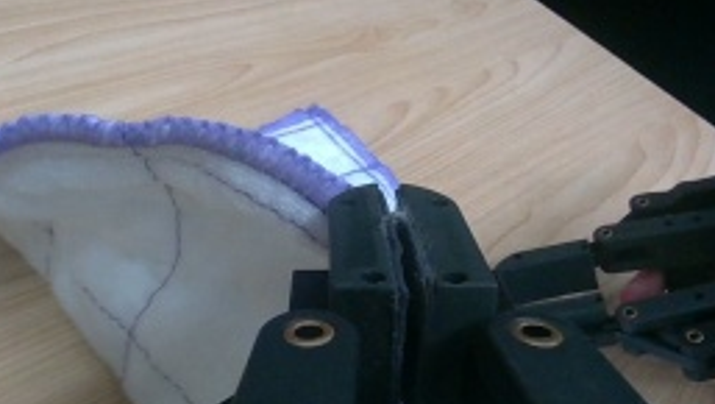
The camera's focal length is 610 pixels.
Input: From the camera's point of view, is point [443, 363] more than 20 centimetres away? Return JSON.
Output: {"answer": false}
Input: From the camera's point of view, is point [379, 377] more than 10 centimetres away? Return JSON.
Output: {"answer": false}
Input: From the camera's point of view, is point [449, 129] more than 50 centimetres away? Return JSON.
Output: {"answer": false}
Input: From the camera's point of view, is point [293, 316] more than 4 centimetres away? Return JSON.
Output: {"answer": true}
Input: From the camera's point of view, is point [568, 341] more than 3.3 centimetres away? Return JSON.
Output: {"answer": true}
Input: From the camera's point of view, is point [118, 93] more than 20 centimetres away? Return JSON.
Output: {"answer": true}
